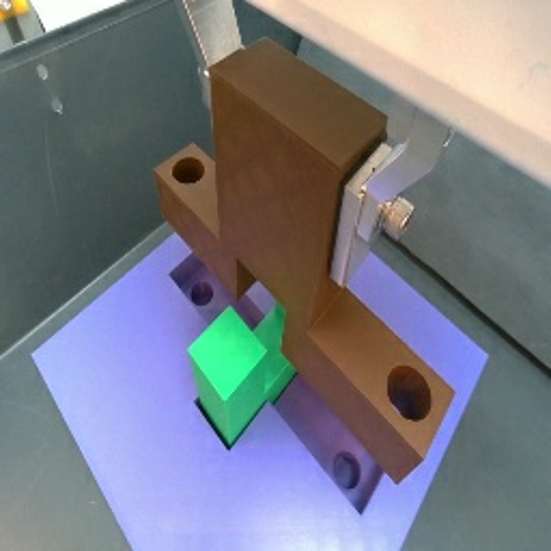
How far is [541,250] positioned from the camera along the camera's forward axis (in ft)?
0.965

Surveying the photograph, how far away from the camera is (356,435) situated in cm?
15.4

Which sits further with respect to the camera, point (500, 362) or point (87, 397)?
point (500, 362)

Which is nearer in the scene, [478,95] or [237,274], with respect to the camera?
[478,95]

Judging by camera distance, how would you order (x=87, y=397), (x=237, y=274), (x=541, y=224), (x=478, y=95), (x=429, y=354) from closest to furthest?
(x=478, y=95), (x=237, y=274), (x=87, y=397), (x=429, y=354), (x=541, y=224)

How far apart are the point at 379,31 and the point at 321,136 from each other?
0.111ft

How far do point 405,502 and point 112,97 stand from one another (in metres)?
0.315

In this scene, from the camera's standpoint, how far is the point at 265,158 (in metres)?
0.119

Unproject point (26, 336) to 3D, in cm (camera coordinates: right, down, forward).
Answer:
(-21.0, 4.0, 28.8)

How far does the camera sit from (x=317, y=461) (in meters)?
0.204

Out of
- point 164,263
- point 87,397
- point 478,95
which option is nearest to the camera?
point 478,95

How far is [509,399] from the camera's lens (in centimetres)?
28.7

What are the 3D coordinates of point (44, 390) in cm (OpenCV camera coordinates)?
(-18.1, 7.0, 26.8)

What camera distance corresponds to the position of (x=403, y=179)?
0.096 m

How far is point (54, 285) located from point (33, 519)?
0.140 metres

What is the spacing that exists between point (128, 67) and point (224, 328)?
0.210 m

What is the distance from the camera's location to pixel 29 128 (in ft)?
0.819

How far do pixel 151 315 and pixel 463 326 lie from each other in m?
0.282

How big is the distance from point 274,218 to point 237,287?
0.058 metres

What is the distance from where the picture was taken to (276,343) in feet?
0.749

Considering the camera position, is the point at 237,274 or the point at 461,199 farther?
the point at 461,199

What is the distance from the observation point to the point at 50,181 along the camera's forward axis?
27.0cm

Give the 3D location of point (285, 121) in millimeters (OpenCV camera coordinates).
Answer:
(5, -37, 107)
